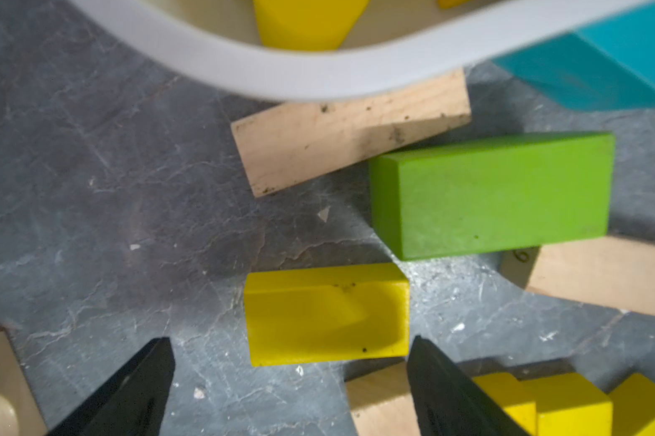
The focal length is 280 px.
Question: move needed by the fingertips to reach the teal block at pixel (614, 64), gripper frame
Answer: right by 8.6 cm; up by 8.4 cm; forward by 1.8 cm

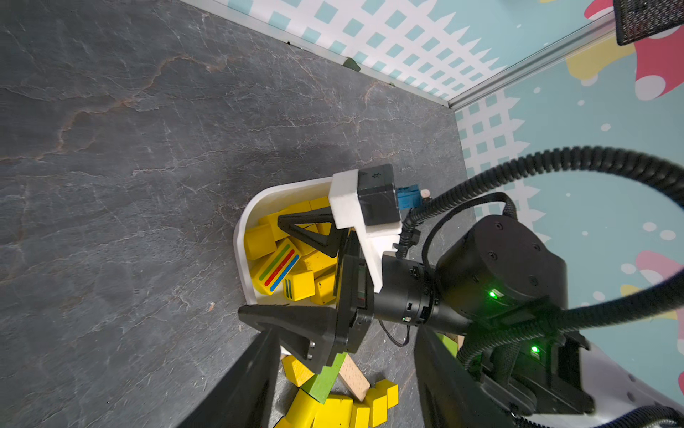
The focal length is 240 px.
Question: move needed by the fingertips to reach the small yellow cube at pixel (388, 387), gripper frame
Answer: right by 6.6 cm; down by 30.4 cm; forward by 14.7 cm

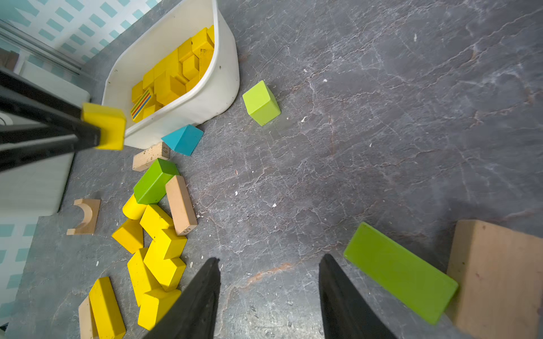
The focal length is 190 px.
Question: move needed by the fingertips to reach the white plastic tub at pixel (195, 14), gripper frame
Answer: left by 11.3 cm; up by 14.9 cm; forward by 29.4 cm

